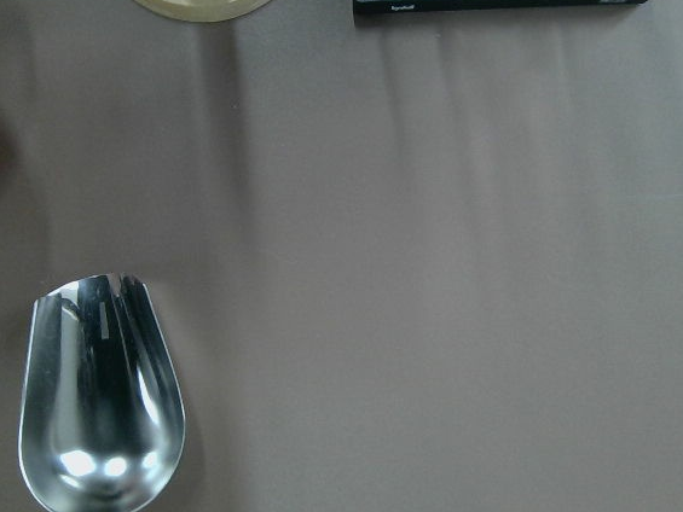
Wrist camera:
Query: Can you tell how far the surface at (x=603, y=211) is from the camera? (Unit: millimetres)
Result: 386 millimetres from the camera.
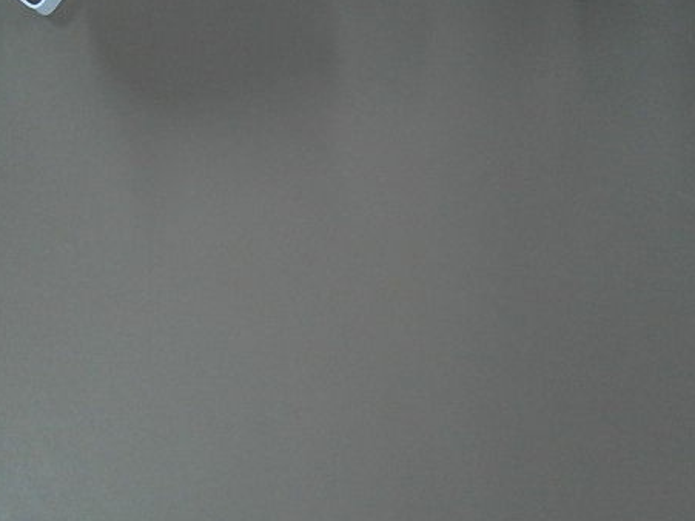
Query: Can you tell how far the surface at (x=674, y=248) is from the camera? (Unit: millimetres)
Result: 357 millimetres from the camera.
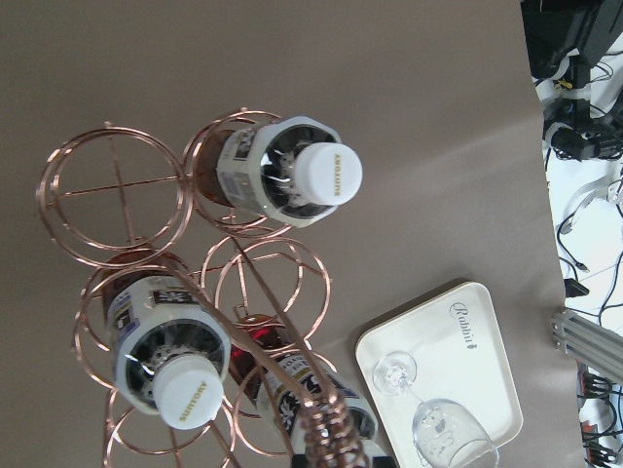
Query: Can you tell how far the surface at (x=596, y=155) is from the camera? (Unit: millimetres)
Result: 669 millimetres from the camera.
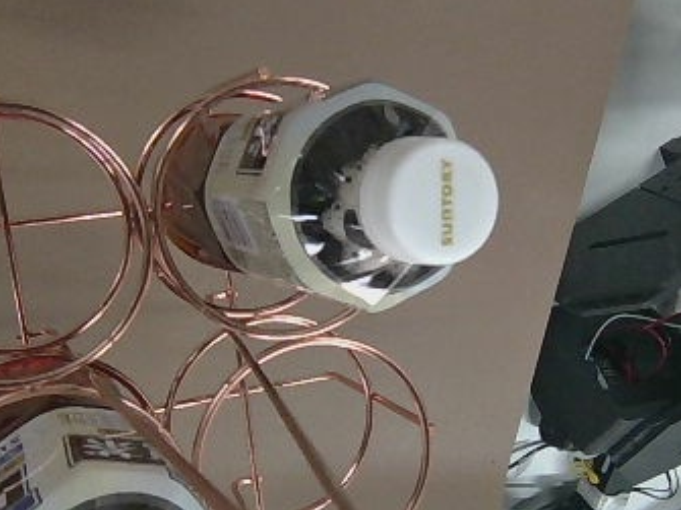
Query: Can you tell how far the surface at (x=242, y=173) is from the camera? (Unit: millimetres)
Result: 305 millimetres from the camera.
